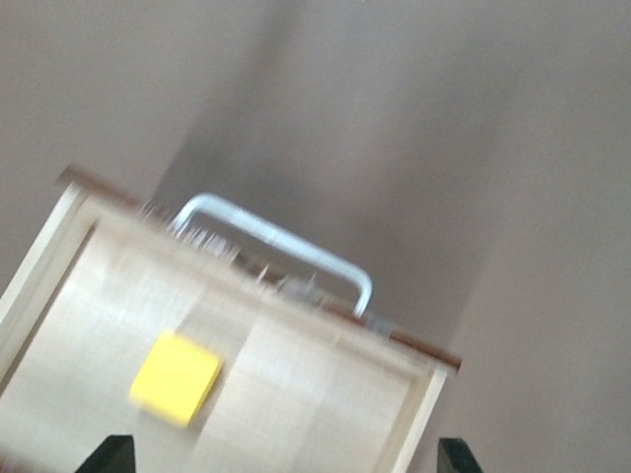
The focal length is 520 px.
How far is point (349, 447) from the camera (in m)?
0.401
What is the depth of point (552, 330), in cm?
55.9
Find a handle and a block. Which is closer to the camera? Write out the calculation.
Handle: at (276, 244), depth ≈ 55.1 cm
Block: at (176, 378), depth ≈ 38.0 cm
Comparison: 38.0 < 55.1
Answer: block
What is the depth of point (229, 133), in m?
0.555
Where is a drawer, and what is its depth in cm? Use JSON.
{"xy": [220, 398], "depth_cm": 39.7}
